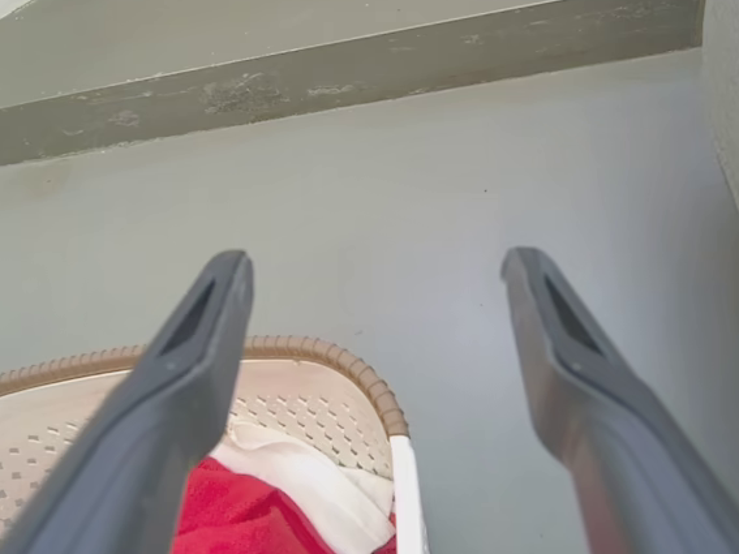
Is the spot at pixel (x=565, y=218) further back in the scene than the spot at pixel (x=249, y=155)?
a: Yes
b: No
b
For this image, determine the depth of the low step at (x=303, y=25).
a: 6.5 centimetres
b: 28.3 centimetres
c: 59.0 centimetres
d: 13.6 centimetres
c
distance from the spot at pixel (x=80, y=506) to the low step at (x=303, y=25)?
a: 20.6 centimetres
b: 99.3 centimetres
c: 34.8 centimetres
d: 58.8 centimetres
d
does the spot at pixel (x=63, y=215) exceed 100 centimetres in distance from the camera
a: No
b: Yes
a
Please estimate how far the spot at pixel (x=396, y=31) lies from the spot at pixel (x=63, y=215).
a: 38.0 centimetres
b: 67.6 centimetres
a
